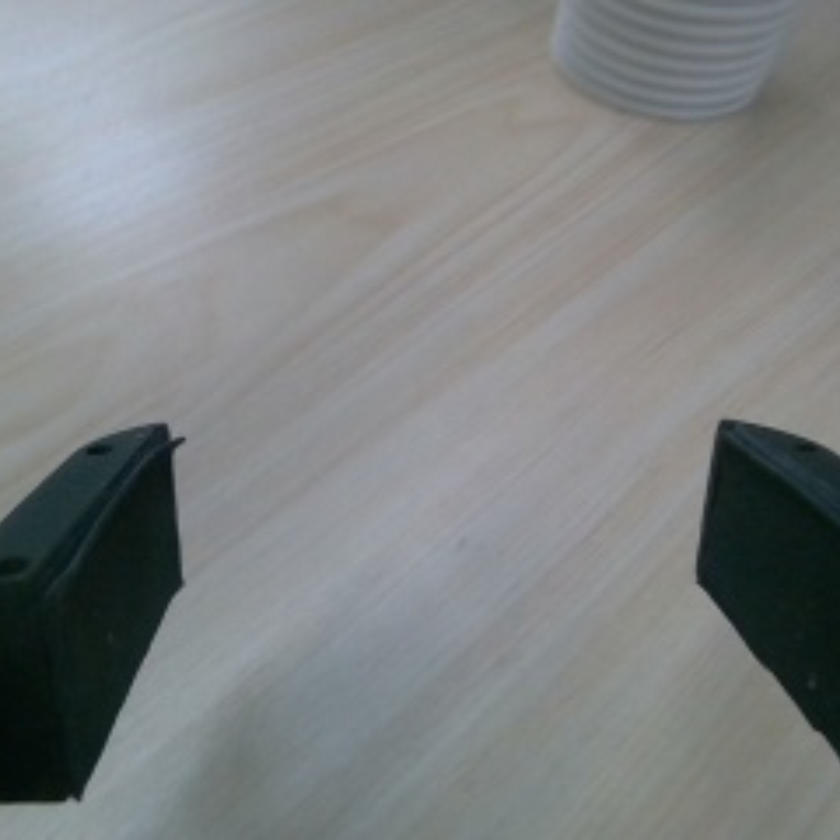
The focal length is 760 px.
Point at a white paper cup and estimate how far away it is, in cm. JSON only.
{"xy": [670, 61], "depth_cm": 22.9}
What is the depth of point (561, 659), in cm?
14.0
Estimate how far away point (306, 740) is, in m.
0.129
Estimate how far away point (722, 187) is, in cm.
22.6
